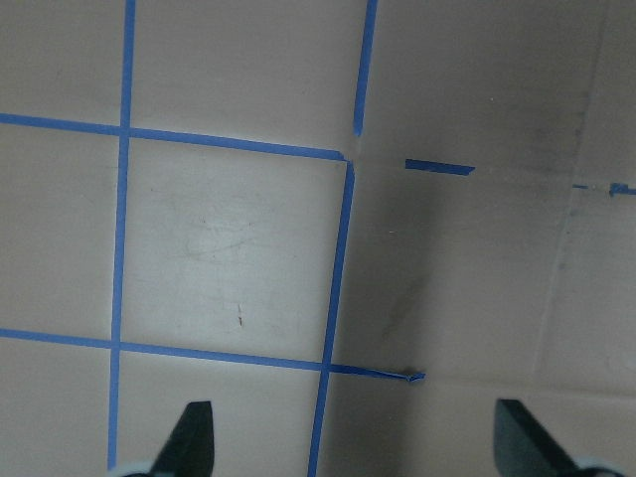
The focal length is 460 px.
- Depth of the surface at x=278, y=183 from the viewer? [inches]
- 19.2 in.
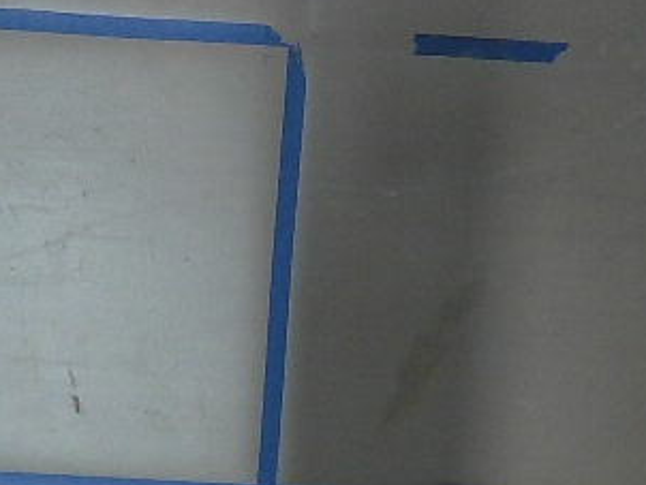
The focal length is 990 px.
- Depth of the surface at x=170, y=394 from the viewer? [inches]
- 20.0 in.
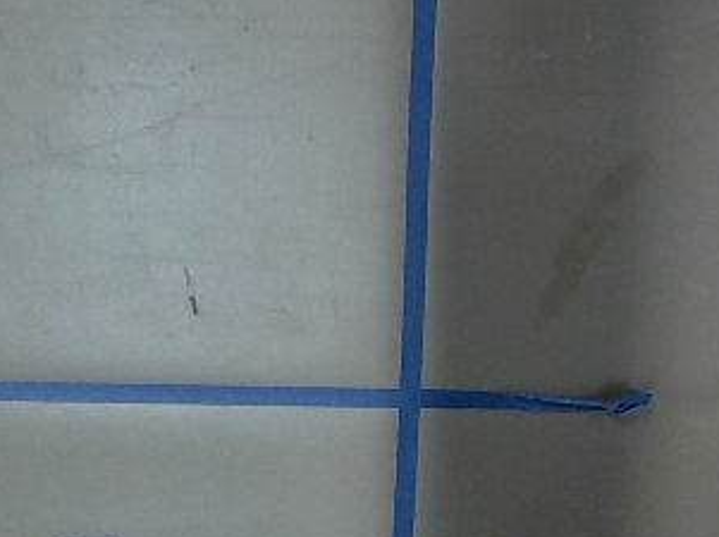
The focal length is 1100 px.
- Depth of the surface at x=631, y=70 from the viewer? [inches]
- 18.8 in.
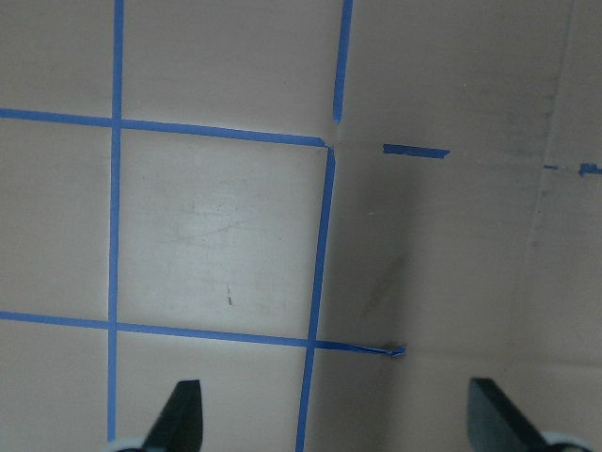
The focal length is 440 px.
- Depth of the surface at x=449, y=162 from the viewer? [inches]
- 19.1 in.
